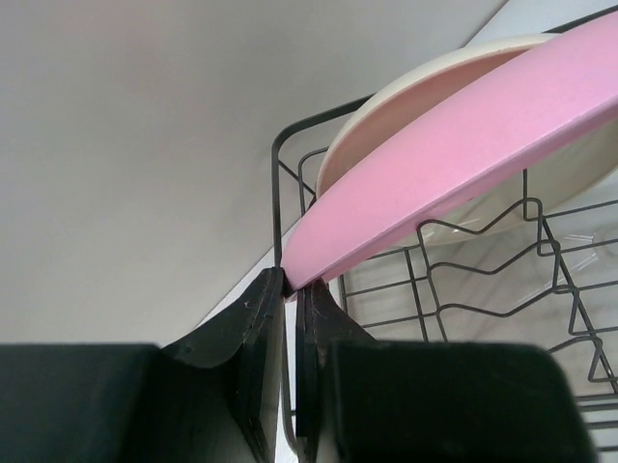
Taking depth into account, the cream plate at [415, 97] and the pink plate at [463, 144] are 107 millimeters apart.
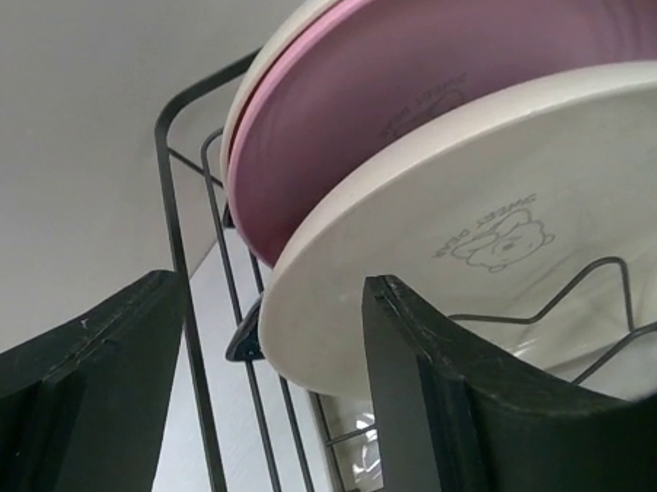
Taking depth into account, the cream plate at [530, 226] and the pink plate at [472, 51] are 71 millimeters apart.
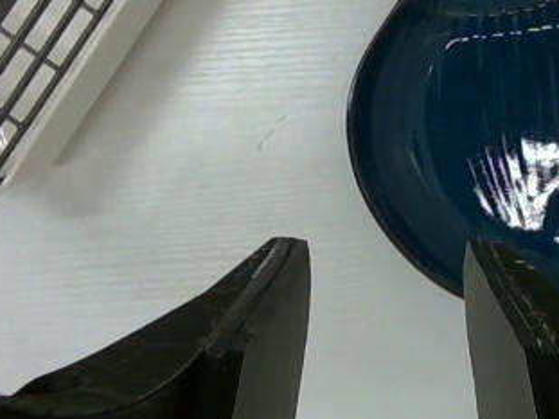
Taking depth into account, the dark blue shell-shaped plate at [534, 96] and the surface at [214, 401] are 270 millimeters apart.
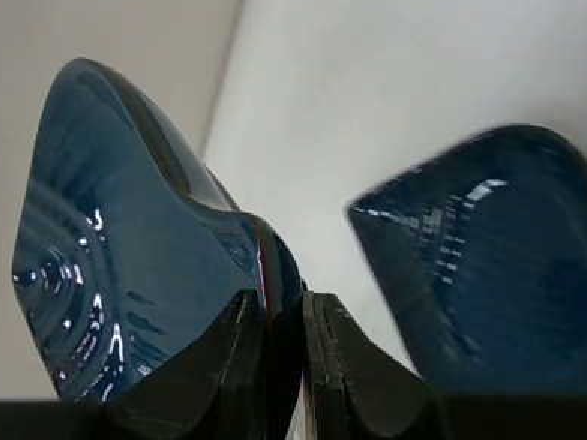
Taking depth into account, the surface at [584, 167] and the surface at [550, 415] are 291 millimeters apart.
